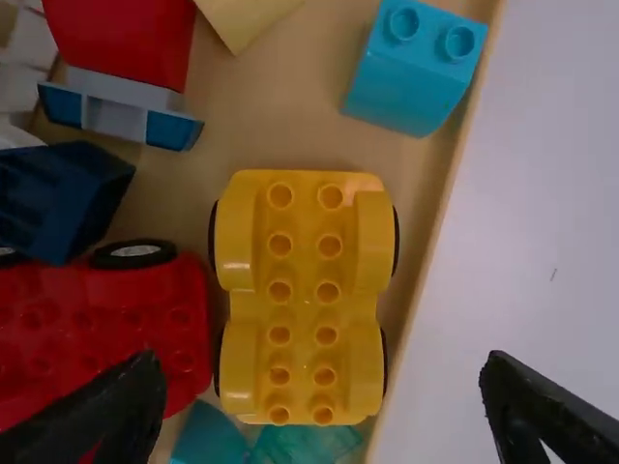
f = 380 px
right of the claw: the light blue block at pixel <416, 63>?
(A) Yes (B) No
A
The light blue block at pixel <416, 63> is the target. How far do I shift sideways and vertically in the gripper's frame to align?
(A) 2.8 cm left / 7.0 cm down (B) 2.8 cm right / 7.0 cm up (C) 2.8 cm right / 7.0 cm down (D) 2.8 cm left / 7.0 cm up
B
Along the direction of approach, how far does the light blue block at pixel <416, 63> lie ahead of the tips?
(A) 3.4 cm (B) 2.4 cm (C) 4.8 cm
C
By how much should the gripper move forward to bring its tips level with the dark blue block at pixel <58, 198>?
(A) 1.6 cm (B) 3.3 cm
B
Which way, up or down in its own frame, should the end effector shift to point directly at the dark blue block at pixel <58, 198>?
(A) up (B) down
A
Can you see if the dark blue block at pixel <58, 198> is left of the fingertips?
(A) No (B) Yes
B
